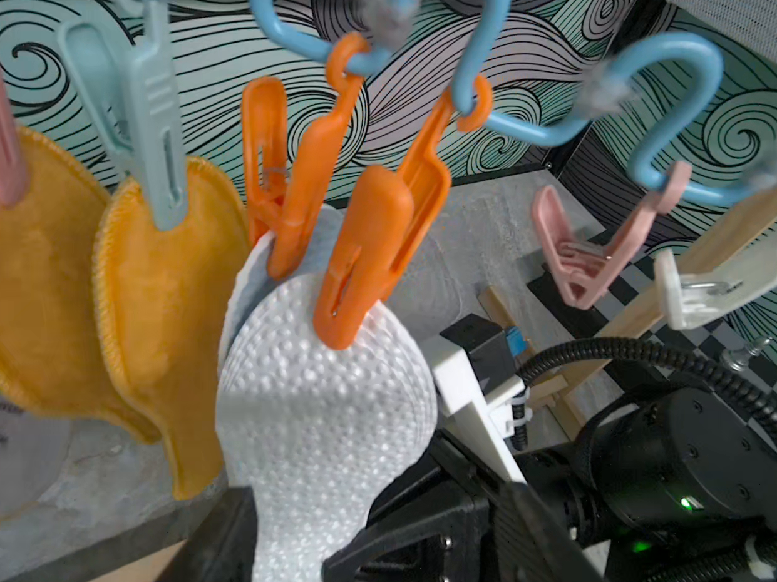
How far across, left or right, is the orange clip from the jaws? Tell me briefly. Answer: Just about 0.2 cm left.
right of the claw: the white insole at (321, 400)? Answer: no
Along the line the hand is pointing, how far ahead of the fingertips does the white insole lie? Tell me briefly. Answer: 4.4 cm along the approach axis.
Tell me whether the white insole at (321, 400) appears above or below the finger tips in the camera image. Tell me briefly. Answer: The white insole at (321, 400) appears above the finger tips in the camera image.
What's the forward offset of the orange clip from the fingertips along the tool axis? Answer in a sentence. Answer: I'd say 2.5 cm.
